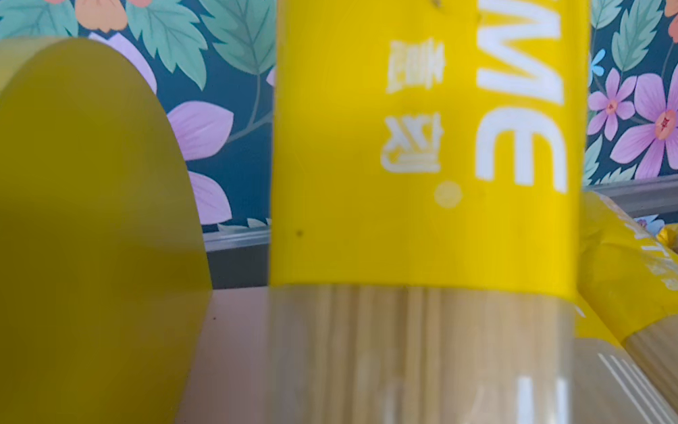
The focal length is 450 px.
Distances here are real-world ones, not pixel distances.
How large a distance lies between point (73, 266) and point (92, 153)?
0.03 m

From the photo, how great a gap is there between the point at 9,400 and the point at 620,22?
471 millimetres

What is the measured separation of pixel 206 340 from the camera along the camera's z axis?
0.767 feet

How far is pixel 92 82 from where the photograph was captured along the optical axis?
0.480ft

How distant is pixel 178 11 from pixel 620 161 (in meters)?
0.42

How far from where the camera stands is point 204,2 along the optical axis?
314 millimetres

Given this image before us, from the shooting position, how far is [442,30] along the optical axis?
66mm

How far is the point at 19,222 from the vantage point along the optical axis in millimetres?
105

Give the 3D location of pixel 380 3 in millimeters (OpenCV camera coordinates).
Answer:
(7, -28, 69)

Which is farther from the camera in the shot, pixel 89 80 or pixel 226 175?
pixel 226 175

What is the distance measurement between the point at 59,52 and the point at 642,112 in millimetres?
488

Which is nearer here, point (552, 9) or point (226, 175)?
point (552, 9)

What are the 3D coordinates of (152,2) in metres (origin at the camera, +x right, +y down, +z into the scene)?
(-0.106, -0.114, 0.308)

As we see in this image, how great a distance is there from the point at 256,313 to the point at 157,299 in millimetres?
78

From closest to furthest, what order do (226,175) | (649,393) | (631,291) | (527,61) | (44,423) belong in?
(527,61), (44,423), (649,393), (631,291), (226,175)

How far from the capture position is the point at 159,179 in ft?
0.65

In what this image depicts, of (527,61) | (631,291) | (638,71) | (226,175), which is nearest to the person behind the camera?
(527,61)

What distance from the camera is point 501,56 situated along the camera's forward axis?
66 millimetres

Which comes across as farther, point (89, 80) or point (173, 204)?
point (173, 204)

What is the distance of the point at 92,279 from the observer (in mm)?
134

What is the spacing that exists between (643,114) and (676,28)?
0.08 metres

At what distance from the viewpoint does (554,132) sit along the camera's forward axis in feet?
0.21

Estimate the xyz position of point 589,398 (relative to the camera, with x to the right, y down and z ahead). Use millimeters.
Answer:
(86, 60, 138)
